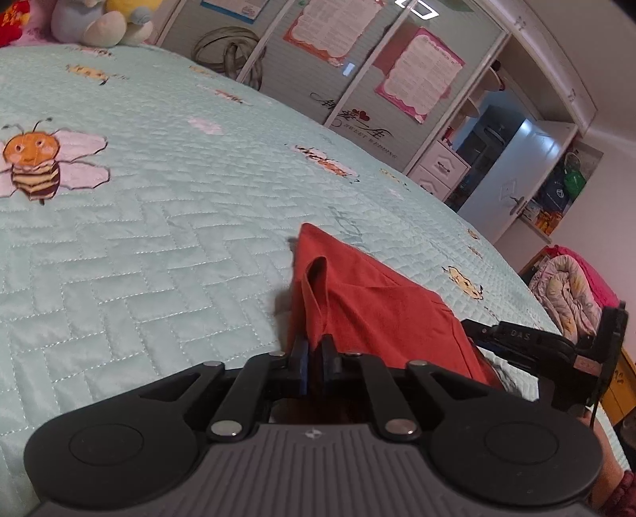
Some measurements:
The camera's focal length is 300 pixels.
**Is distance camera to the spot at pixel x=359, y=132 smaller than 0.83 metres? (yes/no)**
No

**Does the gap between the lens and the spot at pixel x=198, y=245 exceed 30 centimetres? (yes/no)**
No

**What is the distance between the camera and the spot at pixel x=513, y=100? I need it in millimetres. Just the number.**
2324

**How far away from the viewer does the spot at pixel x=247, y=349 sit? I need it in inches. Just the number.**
5.3

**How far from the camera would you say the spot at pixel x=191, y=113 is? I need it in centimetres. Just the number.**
35.9

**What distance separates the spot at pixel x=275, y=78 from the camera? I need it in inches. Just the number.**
66.0

